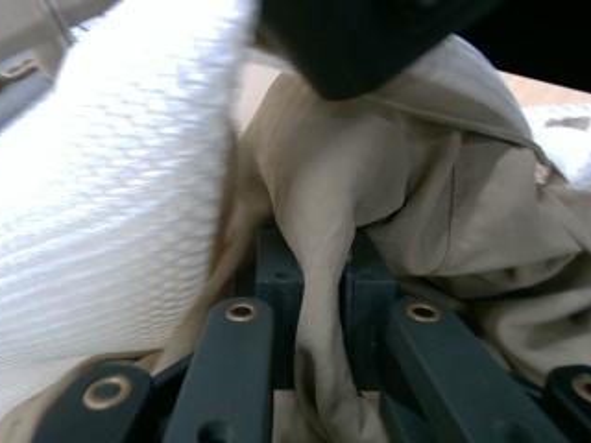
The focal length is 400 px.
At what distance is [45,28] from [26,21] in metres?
0.076

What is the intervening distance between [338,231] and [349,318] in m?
0.016

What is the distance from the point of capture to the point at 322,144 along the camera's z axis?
80mm

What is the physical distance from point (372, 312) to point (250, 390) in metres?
0.031

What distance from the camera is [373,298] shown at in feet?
0.248

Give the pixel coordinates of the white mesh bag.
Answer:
[69,229]

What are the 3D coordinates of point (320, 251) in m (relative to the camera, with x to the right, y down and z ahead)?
(0.005, 0.006, 0.075)

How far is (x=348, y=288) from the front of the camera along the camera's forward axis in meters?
0.076

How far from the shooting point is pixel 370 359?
0.078m

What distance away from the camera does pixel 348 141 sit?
79 mm

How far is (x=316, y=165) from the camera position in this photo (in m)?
0.080

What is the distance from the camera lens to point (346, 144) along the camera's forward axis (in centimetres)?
7.9

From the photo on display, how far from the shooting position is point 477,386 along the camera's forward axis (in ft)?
0.178

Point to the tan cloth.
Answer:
(399,202)

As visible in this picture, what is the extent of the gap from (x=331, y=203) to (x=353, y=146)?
0.012 m

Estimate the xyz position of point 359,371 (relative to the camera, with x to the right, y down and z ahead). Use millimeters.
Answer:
(12, 29, 79)
